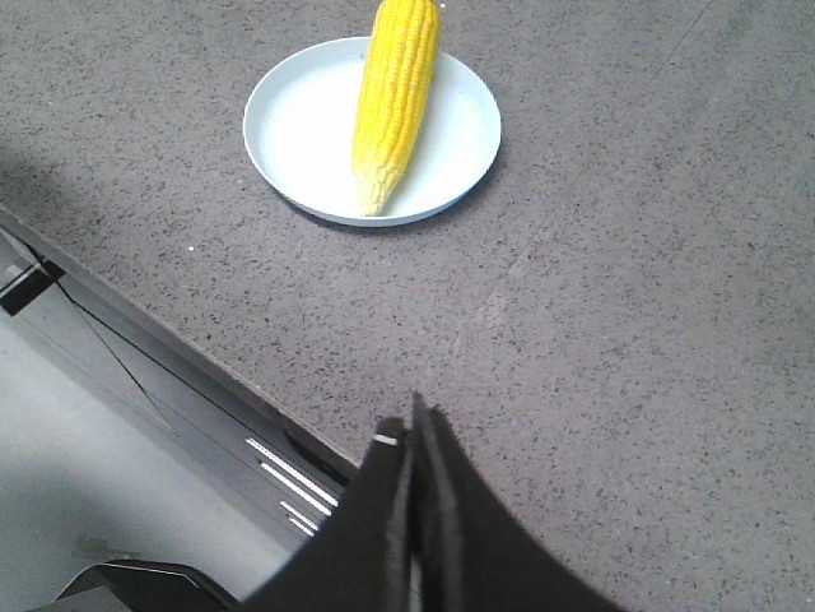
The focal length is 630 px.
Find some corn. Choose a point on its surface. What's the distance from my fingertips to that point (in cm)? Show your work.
Where the fingertips would meet: pixel (419, 463), depth ~ 11.7 cm
Corn: pixel (397, 75), depth ~ 42.8 cm
Ahead = object depth - fingertip depth = 42.8 - 11.7 = 31.1 cm
Right of the fingertips ~ -0.7 cm
Down from the fingertips ~ -17.8 cm
Total distance = sqrt(ahead**2 + right**2 + down**2) = sqrt(31.1**2 + (-0.7)**2 + (-17.8)**2) = 35.8 cm
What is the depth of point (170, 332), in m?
0.380
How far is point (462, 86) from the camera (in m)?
0.483
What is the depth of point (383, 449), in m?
0.098
